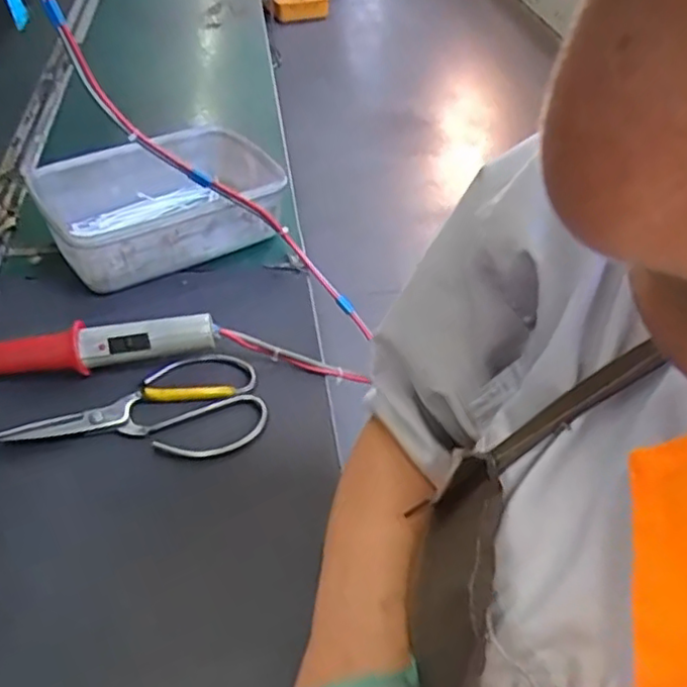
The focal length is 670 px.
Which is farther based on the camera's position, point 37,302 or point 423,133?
point 423,133

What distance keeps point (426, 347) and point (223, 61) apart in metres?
1.085

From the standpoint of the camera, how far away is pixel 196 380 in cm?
55.6

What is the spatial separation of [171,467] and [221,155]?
43.0cm

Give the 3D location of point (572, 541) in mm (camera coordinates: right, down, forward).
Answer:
(72, 62, 210)

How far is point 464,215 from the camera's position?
0.279 meters

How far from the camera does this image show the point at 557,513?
21.4 cm

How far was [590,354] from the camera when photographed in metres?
0.212

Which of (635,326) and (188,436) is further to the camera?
(188,436)

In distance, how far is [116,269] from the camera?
611 millimetres

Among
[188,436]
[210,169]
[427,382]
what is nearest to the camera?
[427,382]

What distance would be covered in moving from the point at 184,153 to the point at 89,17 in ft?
2.241

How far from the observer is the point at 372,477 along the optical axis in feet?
1.143

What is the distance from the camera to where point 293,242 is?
2.196ft

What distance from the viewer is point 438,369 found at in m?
0.302

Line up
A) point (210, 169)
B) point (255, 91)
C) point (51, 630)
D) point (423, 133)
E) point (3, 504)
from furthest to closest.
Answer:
point (423, 133), point (255, 91), point (210, 169), point (3, 504), point (51, 630)

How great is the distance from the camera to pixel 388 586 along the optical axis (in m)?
0.279

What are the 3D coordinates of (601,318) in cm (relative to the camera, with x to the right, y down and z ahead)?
(8.1, -0.8, 21.1)

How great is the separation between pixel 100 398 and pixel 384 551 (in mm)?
316

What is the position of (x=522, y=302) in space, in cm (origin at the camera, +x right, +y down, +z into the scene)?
(6.8, -1.6, 25.5)

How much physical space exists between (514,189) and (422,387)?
10.8 centimetres

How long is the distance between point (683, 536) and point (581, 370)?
0.208ft

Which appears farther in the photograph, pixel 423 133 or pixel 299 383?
pixel 423 133
